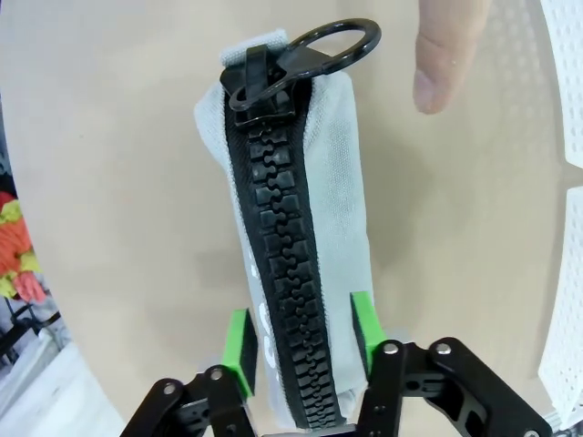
The camera sees the surface at (577, 198) at a depth of 18.0 centimetres.
In this image, the depth of the surface at (274, 245) is roughly 11.1 centimetres.
The distance between the lens and the black zipper near (278, 228) is 11.0 centimetres.
Looking through the camera, the surface at (184, 391) is about 9.7 centimetres away.
The black zipper near (278, 228) and the surface at (577, 198) sit about 22.7 centimetres from each other.
The depth of the surface at (189, 44) is 17.6 centimetres.
The estimated distance from the surface at (189, 44) to the surface at (124, 255) is 15.3 centimetres.
